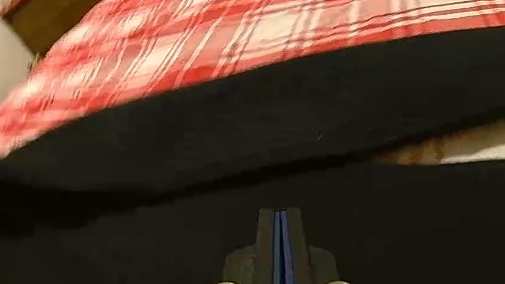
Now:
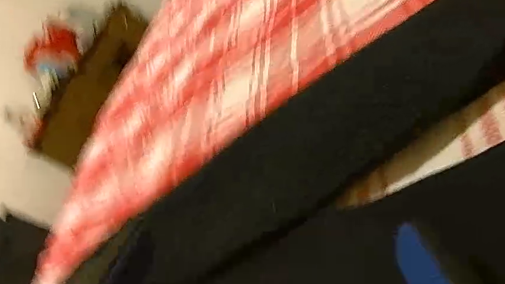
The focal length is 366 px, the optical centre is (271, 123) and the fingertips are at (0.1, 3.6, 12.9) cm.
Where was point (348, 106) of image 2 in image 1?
[422, 76]
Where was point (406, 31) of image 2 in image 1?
[491, 37]
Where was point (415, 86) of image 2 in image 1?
[493, 83]
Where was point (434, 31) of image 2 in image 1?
out of view
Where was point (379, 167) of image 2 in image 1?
[436, 138]
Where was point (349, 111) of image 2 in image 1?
[422, 80]
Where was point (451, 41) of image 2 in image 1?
out of view
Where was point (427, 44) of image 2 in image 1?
out of view
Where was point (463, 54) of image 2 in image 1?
out of view
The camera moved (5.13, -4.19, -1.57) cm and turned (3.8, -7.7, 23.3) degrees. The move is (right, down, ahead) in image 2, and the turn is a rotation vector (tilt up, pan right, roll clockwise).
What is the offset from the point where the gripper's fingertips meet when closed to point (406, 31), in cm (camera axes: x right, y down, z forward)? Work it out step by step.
In image 1: (491, 37)
Lens distortion: too large to triangulate
Depth by eye: about 19.3 cm
Right of the camera: about 7.7 cm
Down from the camera: about -5.2 cm
From the fingertips = (right, down, depth) - fingertips = (7.7, -5.2, 19.3) - (0.1, 3.6, 12.9) = (7.6, -8.8, 6.4) cm
Would the fingertips close on that exact spot? no
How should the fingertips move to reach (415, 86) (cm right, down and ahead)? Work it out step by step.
In image 1: (493, 83)
Lens distortion: too large to triangulate
Depth by eye: about 17.0 cm
Right of the camera: about 7.1 cm
Down from the camera: about -1.8 cm
From the fingertips = (right, down, depth) - fingertips = (7.1, -1.8, 17.0) - (0.1, 3.6, 12.9) = (7.0, -5.4, 4.1) cm
Would the fingertips close on that exact spot? no
